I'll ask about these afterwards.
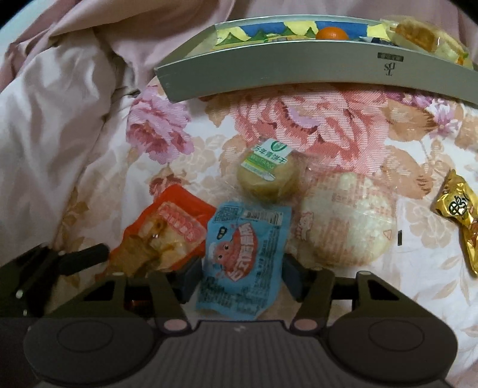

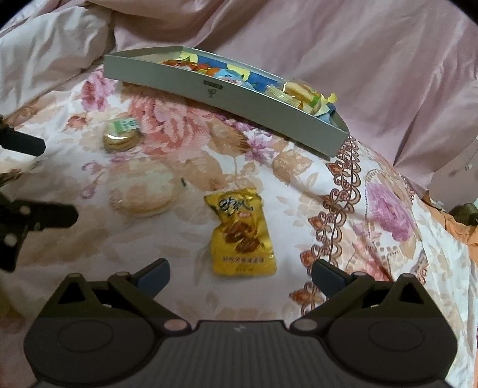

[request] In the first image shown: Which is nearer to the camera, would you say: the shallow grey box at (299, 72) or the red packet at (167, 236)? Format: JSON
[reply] {"estimate": "shallow grey box"}
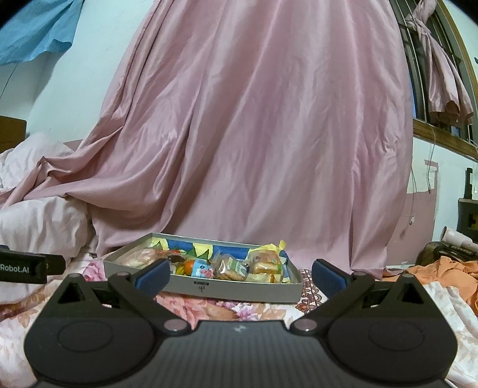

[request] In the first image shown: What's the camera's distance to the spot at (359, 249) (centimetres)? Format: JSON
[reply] {"estimate_cm": 12.9}
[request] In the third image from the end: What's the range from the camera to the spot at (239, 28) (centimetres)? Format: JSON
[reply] {"estimate_cm": 28.5}
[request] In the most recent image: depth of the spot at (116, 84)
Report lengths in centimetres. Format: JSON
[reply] {"estimate_cm": 52.4}
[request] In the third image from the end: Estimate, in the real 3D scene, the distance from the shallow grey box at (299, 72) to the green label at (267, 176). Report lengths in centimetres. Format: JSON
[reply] {"estimate_cm": 8.5}
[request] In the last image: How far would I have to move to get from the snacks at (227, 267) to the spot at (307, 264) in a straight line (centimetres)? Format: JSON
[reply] {"estimate_cm": 40.3}
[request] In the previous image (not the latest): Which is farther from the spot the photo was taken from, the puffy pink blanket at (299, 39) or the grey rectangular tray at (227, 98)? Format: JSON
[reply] {"estimate": "puffy pink blanket"}
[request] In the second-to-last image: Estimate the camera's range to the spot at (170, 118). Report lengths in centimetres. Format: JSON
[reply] {"estimate_cm": 27.4}
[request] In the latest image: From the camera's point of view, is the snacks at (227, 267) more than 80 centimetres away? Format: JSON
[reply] {"estimate": false}
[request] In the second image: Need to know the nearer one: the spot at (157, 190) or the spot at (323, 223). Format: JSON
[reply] {"estimate": "spot at (157, 190)"}
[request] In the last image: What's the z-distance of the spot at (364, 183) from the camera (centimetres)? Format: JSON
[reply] {"estimate_cm": 66.0}
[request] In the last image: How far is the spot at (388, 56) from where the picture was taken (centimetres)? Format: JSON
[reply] {"estimate_cm": 53.5}
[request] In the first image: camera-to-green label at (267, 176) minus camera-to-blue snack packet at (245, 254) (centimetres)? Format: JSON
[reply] {"estimate_cm": 3.2}
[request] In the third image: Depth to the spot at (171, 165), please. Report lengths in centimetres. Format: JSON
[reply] {"estimate_cm": 56.8}
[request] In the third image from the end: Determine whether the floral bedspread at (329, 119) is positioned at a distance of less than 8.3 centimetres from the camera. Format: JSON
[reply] {"estimate": false}
